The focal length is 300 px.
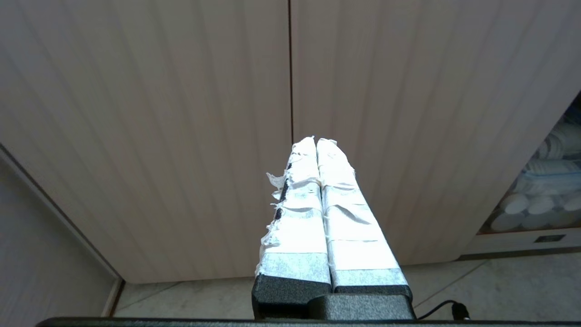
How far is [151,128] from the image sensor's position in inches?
16.30

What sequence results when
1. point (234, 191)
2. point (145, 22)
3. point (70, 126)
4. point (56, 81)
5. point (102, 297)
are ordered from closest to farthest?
point (145, 22)
point (56, 81)
point (70, 126)
point (234, 191)
point (102, 297)

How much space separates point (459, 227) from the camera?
2.116 ft

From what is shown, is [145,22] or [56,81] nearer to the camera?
[145,22]

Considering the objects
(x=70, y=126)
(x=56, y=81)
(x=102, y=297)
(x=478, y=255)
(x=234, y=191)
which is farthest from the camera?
(x=478, y=255)

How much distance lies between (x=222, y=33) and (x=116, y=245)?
0.52 meters

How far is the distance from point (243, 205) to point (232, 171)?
0.294 feet

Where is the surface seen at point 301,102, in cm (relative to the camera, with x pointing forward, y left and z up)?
(39.8, -1.7, 8.6)

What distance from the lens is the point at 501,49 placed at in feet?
1.20

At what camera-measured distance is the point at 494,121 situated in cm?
44.4

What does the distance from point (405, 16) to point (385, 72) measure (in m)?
0.07

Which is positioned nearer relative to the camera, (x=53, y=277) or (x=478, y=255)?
(x=53, y=277)

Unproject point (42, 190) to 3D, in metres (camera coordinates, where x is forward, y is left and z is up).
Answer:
(0.542, 0.450, -0.043)

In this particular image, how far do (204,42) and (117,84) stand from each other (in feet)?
0.41

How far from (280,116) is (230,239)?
0.32 m

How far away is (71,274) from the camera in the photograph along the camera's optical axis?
630 mm

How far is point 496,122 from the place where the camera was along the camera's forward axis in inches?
17.54

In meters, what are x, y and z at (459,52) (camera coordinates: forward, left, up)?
(0.364, -0.211, 0.141)

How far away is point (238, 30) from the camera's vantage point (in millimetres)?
328

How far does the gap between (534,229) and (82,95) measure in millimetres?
995

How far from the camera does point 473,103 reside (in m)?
0.42

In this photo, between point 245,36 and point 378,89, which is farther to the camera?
point 378,89

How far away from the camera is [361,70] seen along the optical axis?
372mm
